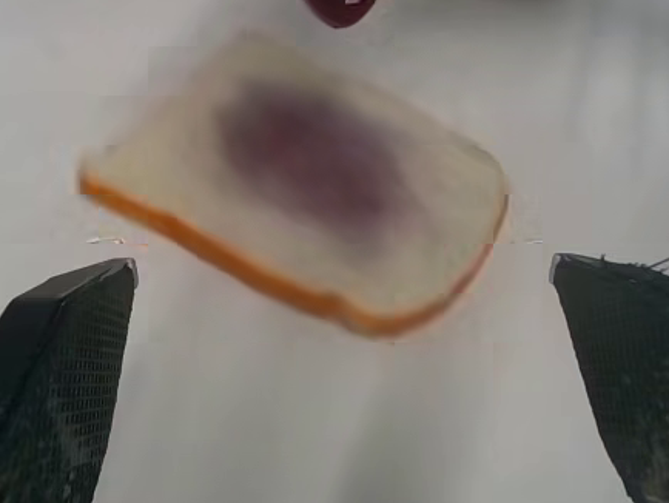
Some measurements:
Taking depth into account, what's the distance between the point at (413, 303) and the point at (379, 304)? 12 millimeters
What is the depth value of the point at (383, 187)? 228 millimeters
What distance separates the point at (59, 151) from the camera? 219 millimeters
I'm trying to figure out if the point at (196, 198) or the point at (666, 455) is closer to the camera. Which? The point at (666, 455)
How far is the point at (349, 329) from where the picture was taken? 196 millimeters
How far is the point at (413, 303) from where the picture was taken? 203 millimeters
